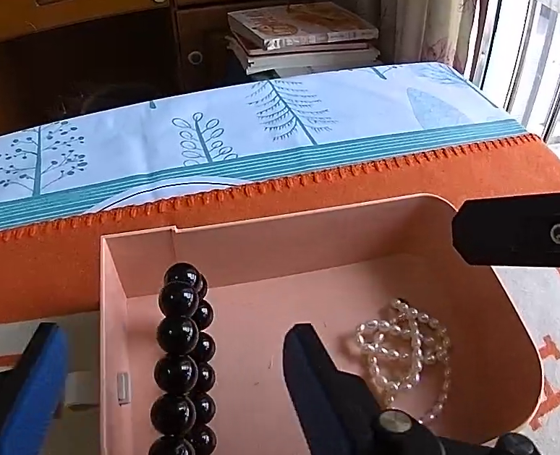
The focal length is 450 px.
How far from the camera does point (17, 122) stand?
41.51 inches

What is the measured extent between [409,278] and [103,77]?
1.222m

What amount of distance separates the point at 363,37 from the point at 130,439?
0.787m

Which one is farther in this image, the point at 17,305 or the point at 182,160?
the point at 182,160

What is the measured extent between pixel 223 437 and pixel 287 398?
0.034 meters

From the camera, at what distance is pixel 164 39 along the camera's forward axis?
112.7 cm

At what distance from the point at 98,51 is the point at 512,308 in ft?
4.123

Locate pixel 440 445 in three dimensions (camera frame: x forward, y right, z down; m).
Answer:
(0.072, 0.032, 0.039)

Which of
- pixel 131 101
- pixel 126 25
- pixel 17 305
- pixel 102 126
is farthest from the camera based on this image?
pixel 131 101

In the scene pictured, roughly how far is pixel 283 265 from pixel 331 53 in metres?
0.640

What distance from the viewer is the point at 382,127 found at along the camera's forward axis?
355 millimetres

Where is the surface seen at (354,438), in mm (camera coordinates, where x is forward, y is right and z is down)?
(75, 15, 38)

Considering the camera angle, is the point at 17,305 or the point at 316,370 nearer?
the point at 316,370

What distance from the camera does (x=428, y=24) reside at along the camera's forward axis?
631 millimetres

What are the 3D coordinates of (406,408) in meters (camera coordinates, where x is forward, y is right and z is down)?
(0.190, 0.063, 0.082)

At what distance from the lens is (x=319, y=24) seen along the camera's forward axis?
2.538 ft

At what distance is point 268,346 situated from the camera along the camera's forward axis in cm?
21.1

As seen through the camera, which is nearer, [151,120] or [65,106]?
[151,120]

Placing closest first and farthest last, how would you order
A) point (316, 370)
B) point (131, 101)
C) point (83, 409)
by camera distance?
point (316, 370) < point (83, 409) < point (131, 101)

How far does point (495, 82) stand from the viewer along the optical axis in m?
0.868

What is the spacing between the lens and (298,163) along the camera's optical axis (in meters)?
0.317

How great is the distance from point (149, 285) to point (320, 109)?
22.3 cm

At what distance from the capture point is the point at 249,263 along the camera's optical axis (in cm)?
22.5
